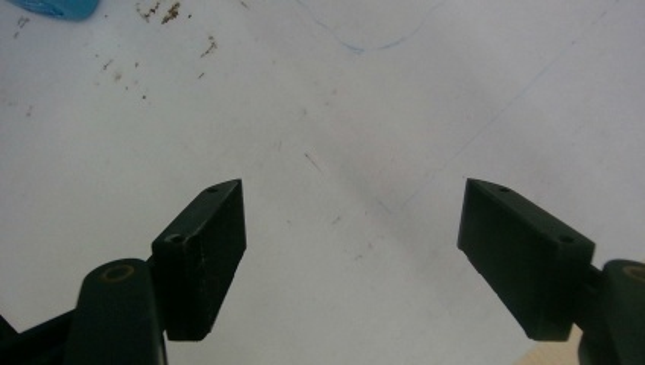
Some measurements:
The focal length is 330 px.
Given the point at (408, 85) and the point at (213, 307), the farther one from the lens is the point at (408, 85).
From the lens, the point at (260, 289) is about 0.215 metres away.
The point at (549, 111) appears at a camera distance of 0.193 metres.
Relative to the camera, the point at (92, 157) sits at a depth of 0.219 metres.
From where the picture was taken, the point at (341, 326) is about 0.212 metres away.
The range from the camera to the point at (215, 50) is 0.208 metres.
The point at (549, 111) and the point at (341, 326) are 0.182 metres apart.
